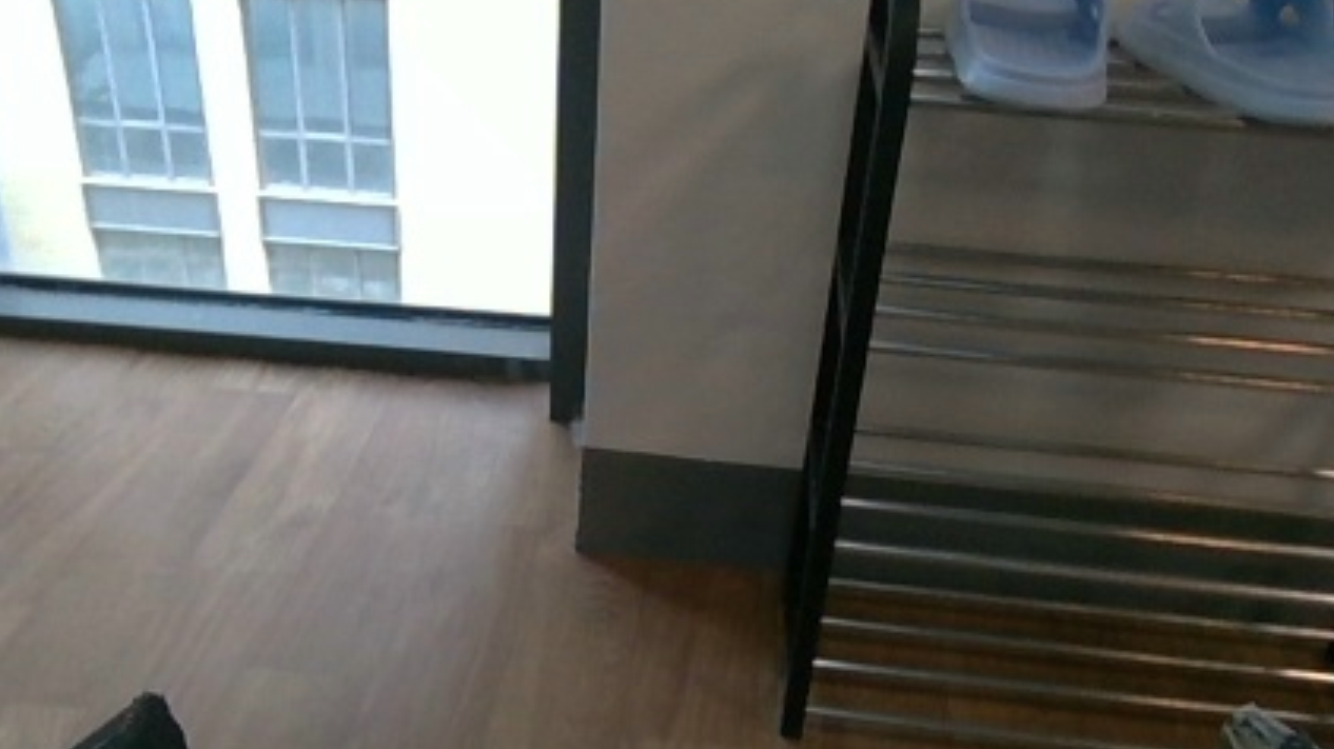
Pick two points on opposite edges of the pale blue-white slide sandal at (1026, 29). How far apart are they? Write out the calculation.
Real size ≈ 9.1 cm
Edge pixels: (946, 26), (1104, 32)
Apparent size = √((1104 - 946)² + (32 - 26)²) = 158 px
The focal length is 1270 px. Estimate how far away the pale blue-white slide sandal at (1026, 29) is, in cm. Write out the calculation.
Distance from the camera = focal length × real size / apparent size = 1270 × 9.1 / 158 = 73.1 cm
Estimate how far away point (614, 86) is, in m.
0.97
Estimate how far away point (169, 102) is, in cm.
152.2
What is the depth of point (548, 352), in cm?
147.4
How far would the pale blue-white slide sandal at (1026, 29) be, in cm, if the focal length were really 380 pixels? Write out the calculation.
Distance from the camera = focal length × real size / apparent size = 380 × 9.1 / 158 = 21.9 cm
